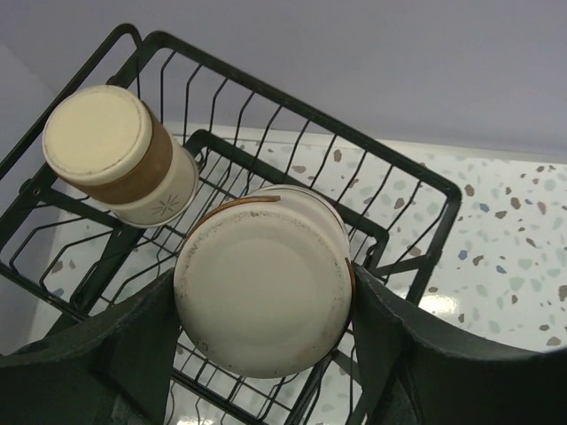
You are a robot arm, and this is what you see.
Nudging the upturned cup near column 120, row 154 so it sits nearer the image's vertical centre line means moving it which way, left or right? Right
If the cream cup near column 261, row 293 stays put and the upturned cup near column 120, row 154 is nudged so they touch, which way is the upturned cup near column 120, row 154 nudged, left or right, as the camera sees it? Right
